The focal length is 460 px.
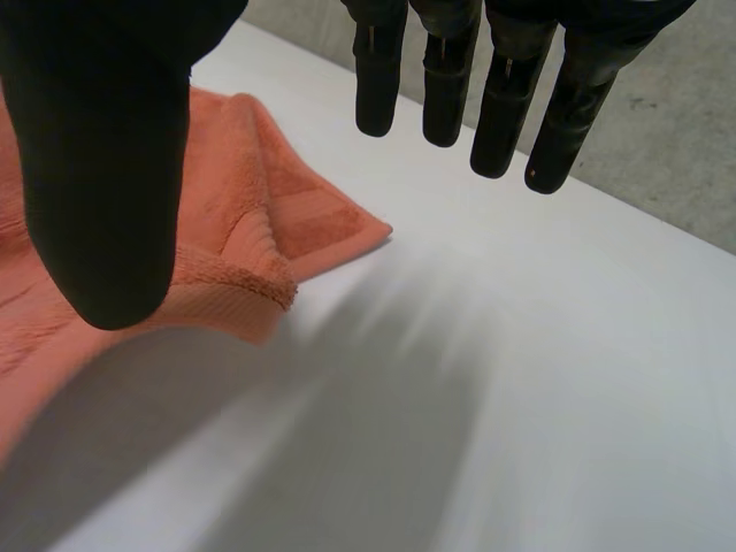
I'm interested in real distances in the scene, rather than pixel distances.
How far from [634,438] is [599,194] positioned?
390 mm

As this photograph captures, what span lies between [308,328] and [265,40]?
1.752 ft

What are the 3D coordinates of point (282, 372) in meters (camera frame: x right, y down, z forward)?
(-0.040, 0.048, 0.220)

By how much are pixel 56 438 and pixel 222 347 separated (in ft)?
0.243

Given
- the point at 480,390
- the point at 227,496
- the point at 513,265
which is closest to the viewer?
the point at 227,496

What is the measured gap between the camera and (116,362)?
198 millimetres

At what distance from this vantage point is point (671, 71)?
1.614 feet

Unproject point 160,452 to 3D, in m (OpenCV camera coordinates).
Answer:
(-0.079, 0.070, 0.174)

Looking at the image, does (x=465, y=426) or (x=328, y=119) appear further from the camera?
(x=328, y=119)

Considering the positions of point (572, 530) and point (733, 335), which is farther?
point (733, 335)

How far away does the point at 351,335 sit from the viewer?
0.824ft

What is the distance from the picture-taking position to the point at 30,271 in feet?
0.699

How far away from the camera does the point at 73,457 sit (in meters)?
0.166

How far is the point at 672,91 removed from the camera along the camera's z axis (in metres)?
0.500

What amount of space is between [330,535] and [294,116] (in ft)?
1.267

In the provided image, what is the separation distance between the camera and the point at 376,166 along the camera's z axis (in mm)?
424

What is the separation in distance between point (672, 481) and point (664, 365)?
0.103 meters

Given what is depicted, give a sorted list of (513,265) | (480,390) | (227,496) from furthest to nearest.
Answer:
(513,265) > (480,390) > (227,496)

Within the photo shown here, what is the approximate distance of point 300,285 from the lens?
10.58 inches

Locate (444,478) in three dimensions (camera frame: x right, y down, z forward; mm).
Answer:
(36, 92, 202)

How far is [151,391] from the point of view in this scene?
0.630 ft

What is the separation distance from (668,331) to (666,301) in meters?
0.049

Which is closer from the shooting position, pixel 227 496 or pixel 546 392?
pixel 227 496
